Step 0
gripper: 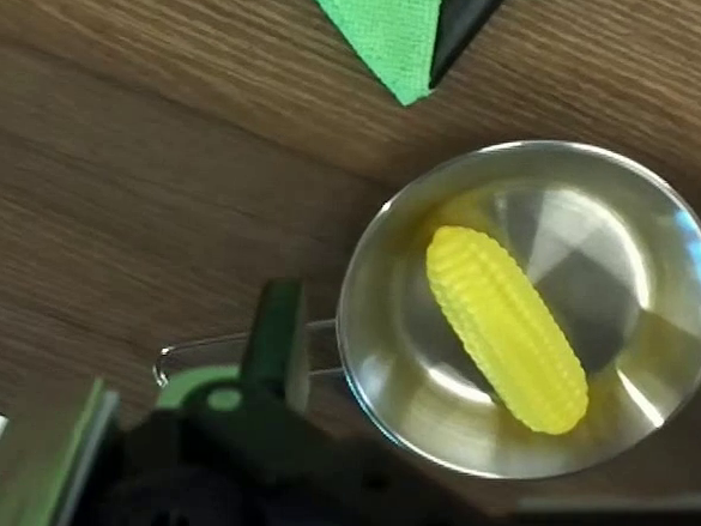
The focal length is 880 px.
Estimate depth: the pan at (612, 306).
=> approx. 13.1 inches
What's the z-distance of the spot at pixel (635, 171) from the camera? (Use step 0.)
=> approx. 11.5 inches
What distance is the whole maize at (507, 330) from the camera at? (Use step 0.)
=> approx. 12.4 inches
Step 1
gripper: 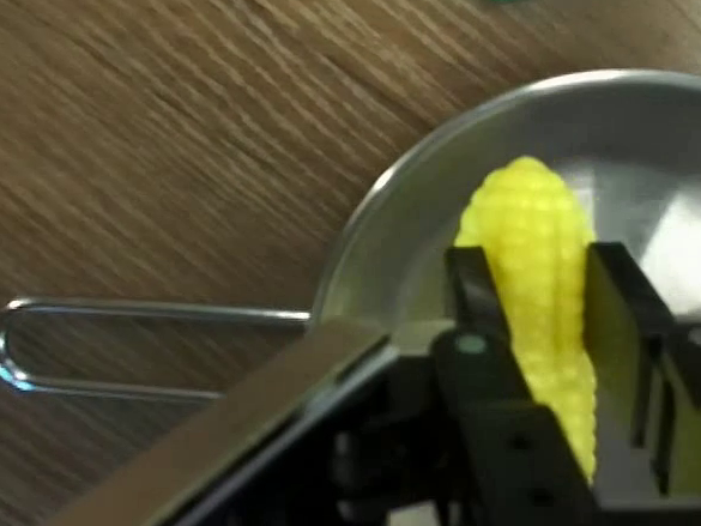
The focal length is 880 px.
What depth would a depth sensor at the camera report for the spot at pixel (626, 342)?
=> approx. 5.6 inches
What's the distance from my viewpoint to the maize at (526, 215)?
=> approx. 6.8 inches
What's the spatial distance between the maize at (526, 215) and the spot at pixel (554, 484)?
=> approx. 3.5 inches
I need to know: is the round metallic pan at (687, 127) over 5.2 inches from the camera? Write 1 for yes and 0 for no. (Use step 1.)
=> 1
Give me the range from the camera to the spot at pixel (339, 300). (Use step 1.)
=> approx. 8.0 inches
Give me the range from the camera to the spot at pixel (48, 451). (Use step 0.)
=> approx. 4.1 inches
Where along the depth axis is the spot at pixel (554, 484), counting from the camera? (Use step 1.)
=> approx. 3.5 inches
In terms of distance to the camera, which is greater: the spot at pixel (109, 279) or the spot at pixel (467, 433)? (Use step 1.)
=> the spot at pixel (109, 279)
